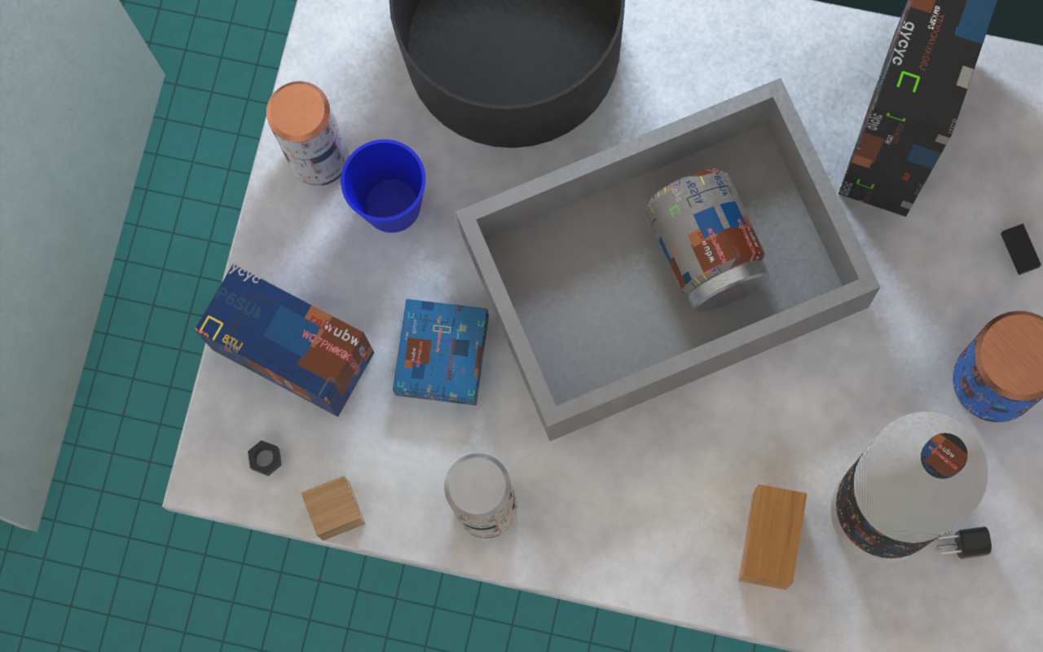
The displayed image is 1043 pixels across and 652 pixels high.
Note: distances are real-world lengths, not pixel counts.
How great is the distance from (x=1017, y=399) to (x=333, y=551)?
1007 mm

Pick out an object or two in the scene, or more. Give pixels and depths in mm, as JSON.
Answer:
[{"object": "block", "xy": [332, 508], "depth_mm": 1651}, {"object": "bottle", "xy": [909, 487], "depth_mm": 1409}]

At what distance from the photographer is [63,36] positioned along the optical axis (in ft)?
6.86

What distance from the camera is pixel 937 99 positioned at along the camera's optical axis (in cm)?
150.7

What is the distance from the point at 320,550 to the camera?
7.699 feet

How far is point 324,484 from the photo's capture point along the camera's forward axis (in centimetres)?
165.6

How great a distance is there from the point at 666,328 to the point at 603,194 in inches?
5.25

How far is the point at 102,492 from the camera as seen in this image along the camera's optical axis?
2.37 m

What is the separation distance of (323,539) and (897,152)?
1.896 feet

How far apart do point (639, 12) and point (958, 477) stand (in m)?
0.58

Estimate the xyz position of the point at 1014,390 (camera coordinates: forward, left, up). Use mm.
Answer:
(1579, -395, -52)

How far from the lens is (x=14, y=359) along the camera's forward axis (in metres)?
2.15

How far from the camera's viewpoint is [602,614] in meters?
2.32

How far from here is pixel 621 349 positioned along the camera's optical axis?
5.605ft

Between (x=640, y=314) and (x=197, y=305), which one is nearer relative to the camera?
(x=640, y=314)

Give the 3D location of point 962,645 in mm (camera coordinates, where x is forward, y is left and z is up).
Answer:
(1645, -368, -266)

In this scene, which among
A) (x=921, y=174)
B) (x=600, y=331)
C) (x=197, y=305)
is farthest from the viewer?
(x=197, y=305)
